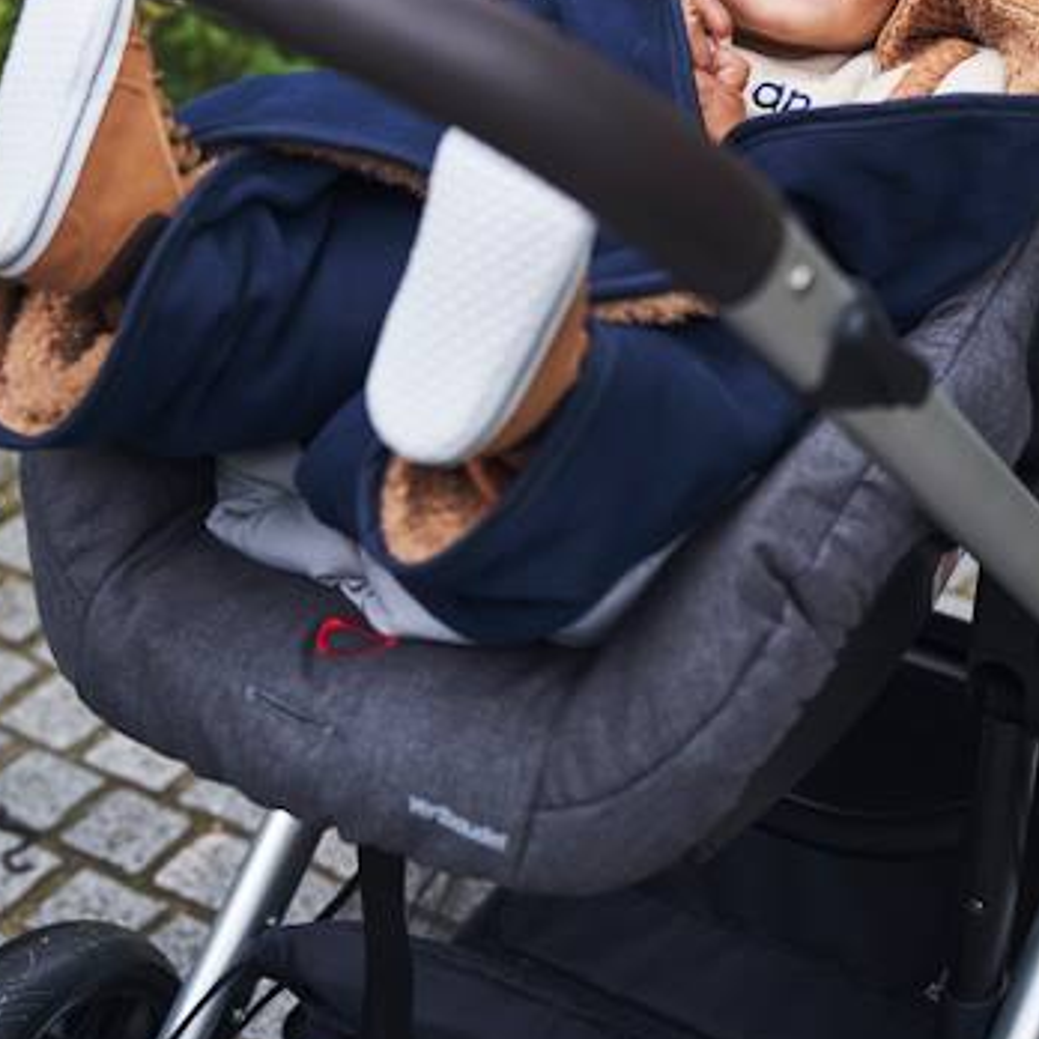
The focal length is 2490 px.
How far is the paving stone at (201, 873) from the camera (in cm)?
301.6
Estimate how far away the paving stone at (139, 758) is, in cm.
321.1
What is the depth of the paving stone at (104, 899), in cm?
296.9
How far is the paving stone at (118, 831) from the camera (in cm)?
308.6
